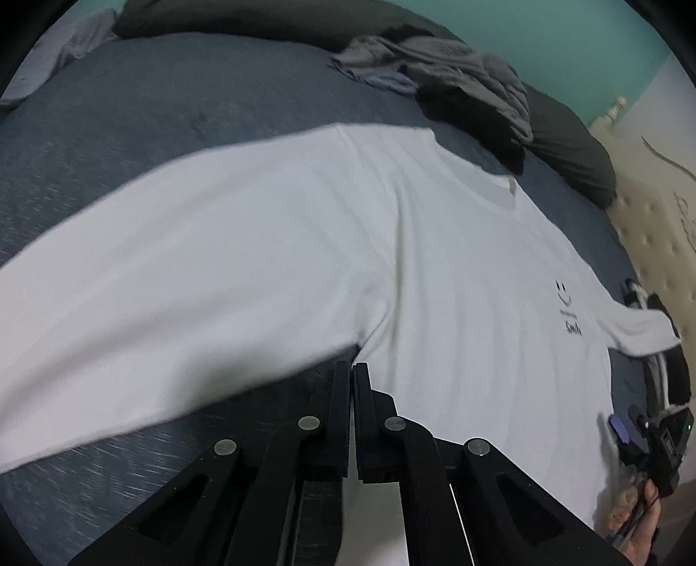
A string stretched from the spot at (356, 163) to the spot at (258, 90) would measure 18.6 centimeters.
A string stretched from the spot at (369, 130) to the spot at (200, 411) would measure 29.7 centimeters.
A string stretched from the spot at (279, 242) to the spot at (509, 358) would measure 19.4 centimeters.
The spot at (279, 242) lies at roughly 15.6 centimeters from the camera.
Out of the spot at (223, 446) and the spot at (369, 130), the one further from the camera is the spot at (369, 130).
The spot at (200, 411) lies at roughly 10.4 centimeters from the camera.
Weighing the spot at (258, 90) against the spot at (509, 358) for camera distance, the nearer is the spot at (509, 358).
